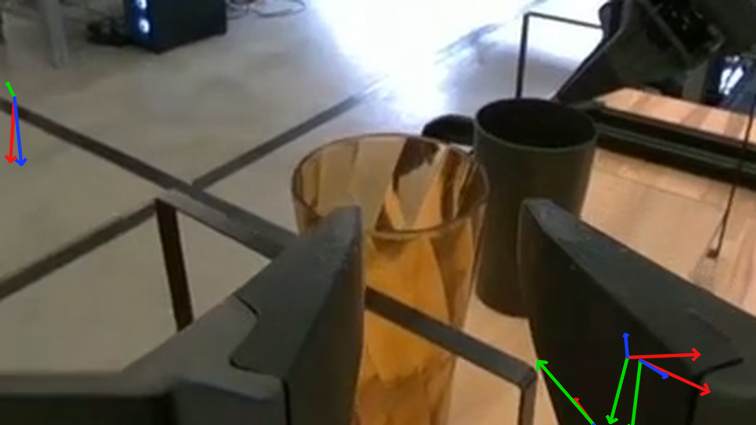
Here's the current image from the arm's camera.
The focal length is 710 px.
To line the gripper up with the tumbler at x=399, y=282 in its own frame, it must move 10.9 centimeters down.
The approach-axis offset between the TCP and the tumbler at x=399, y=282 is 15.3 centimeters.
